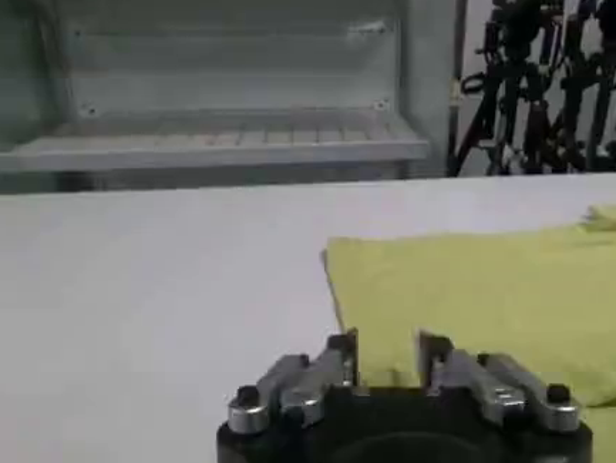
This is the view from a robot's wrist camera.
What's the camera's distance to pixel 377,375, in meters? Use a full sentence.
The z-distance from the camera to pixel 377,375 is 0.273 meters.
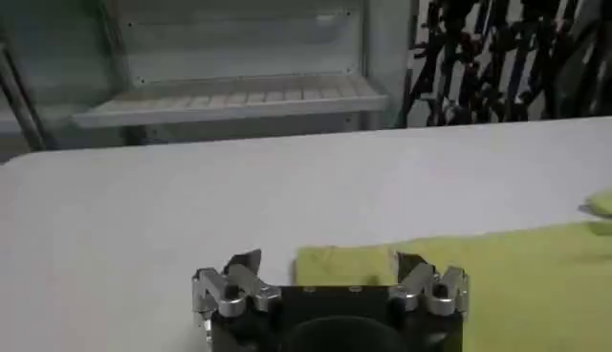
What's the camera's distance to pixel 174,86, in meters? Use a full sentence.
The z-distance from the camera to pixel 174,86 is 1.152 meters.
